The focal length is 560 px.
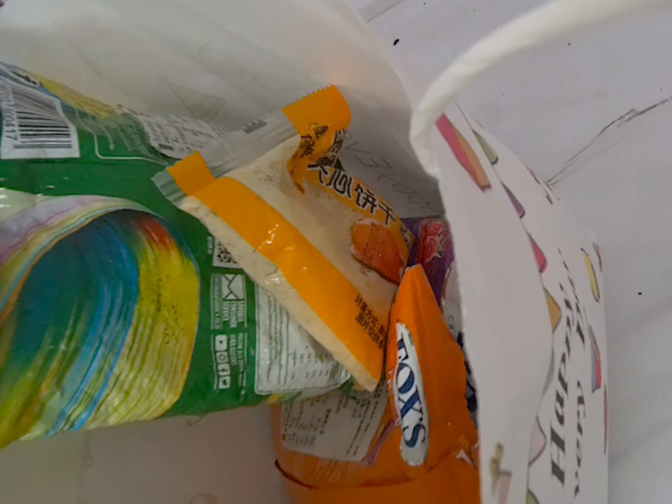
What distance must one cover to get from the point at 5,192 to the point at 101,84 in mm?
60

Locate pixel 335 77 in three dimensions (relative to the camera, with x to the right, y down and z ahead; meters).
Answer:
(0.002, -0.060, 0.210)

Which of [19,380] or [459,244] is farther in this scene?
[19,380]

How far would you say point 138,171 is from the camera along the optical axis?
20.4 centimetres

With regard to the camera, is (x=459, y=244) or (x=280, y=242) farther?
(x=280, y=242)

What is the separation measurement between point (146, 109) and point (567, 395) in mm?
184

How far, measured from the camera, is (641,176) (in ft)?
1.128

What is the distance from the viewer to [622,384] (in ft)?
1.003

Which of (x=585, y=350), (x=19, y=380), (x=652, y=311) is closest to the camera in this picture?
(x=19, y=380)

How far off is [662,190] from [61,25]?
0.330 m

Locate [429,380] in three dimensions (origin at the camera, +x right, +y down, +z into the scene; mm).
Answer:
(32, 40, 184)

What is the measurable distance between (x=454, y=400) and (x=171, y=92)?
0.496ft

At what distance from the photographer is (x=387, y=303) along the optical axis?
0.208 metres

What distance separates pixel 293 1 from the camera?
0.189 meters

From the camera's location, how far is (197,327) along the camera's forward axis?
0.195 meters

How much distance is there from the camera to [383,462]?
198 millimetres

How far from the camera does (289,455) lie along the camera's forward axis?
254mm

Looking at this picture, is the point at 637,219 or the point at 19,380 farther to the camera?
the point at 637,219

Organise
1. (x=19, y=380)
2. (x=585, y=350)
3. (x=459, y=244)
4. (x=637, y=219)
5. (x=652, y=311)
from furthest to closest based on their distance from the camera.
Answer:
(x=637, y=219), (x=652, y=311), (x=585, y=350), (x=19, y=380), (x=459, y=244)

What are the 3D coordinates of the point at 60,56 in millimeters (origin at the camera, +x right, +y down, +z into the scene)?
(-90, -64, 223)

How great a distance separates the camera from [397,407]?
19.1 centimetres

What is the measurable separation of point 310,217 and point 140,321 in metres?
0.059

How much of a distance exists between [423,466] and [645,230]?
245 mm
